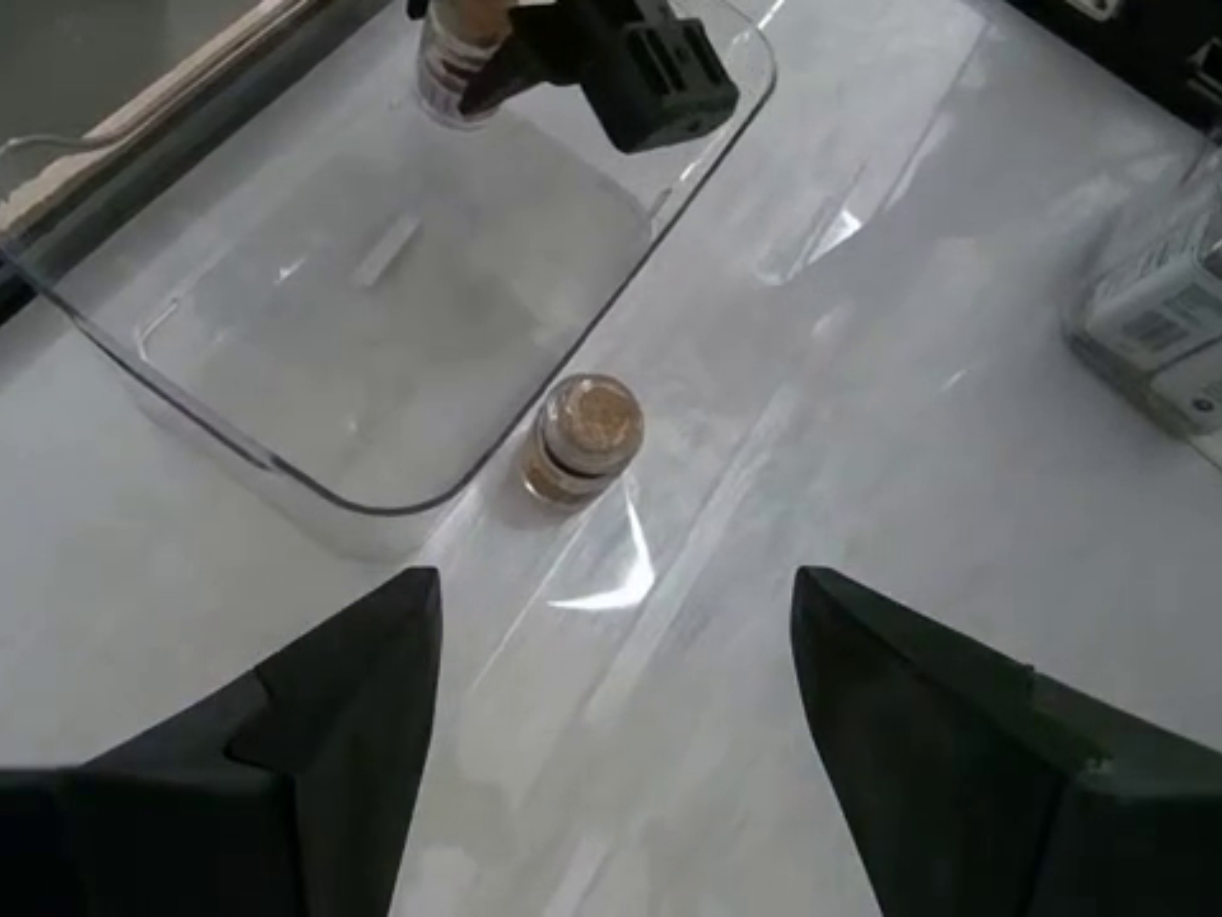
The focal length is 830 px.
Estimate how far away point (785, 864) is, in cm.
32.4
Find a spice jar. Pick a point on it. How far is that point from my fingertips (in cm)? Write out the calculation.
Where the fingertips would meet: pixel (626, 609), depth: about 11.0 cm
Spice jar: pixel (586, 434), depth: about 30.3 cm
Forward = object depth - fingertip depth = 30.3 - 11.0 = 19.3 cm
Right of the fingertips: about 0.3 cm
Down from the fingertips: about -3.1 cm
Total distance = sqrt(forward^2 + right^2 + down^2) = sqrt(19.3^2 + 0.3^2 + (-3.1)^2) = 19.5 cm
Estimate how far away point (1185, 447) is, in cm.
44.2
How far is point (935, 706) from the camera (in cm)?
7.3
